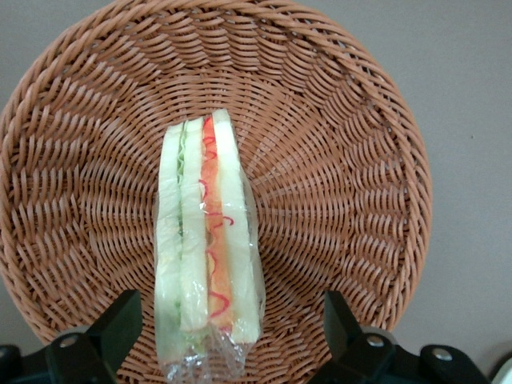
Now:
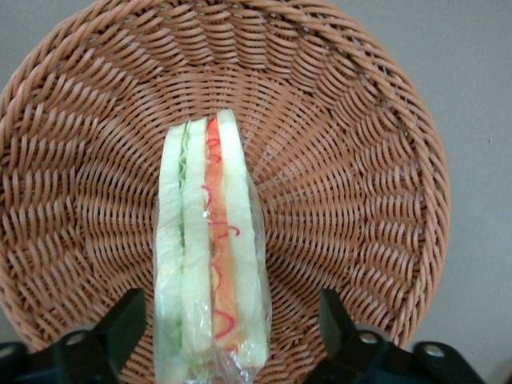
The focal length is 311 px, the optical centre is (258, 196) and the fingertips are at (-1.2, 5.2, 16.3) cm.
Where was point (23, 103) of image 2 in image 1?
[31, 105]
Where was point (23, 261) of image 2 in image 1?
[31, 254]
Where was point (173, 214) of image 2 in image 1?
[172, 206]
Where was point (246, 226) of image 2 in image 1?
[240, 217]
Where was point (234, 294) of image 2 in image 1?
[228, 277]
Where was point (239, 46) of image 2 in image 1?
[233, 49]
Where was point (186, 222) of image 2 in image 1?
[184, 213]
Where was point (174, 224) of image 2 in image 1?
[173, 215]
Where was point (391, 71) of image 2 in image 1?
[374, 72]
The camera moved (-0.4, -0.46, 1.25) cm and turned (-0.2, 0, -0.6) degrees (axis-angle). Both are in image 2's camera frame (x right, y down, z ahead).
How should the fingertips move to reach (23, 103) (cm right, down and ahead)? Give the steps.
Match in image 1: (31, 105)
Lens distortion: small
Corrected for the turn = (31, 105) rotated by (0.2, 0, 0.6) degrees = (32, 101)
Parallax in x = 32 - 23 = 9 px, too small to triangulate
Depth ~ 18.0 cm
Right of the camera = (x - centre x) * depth / focal length = (23 - 258) * 18.0 / 311 = -13.6 cm
Down from the camera = (y - centre y) * depth / focal length = (103 - 196) * 18.0 / 311 = -5.4 cm
From the fingertips = (right, down, depth) - fingertips = (-13.6, -5.4, 18.0) - (-1.2, 5.2, 16.3) = (-12.4, -10.6, 1.7) cm
Is that point where the fingertips would close? no
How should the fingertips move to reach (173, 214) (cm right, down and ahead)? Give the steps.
Match in image 1: (172, 206)
Lens distortion: small
Corrected for the turn = (172, 206) rotated by (0.2, 0, 0.6) degrees = (172, 204)
Parallax in y = 204 - 214 = -10 px
Pixels from centre = 204 - 196 = 8 px
Depth = (focal length * move down - pixels from centre * move ahead) / parallax = (311 * (-0.46) - 8 * 1.25) / (-10) = (-143.06 - 10) / (-10) = -153.06 / (-10) = 15.3 cm
Right of the camera = (x - centre x) * depth / focal length = (173 - 258) * 15.3 / 311 = -4.2 cm
Down from the camera = (y - centre y) * depth / focal length = (214 - 196) * 15.3 / 311 = 0.9 cm
From the fingertips = (right, down, depth) - fingertips = (-4.2, 0.9, 15.3) - (-1.2, 5.2, 16.3) = (-3.0, -4.3, -1.0) cm
Is that point where the fingertips would close? no
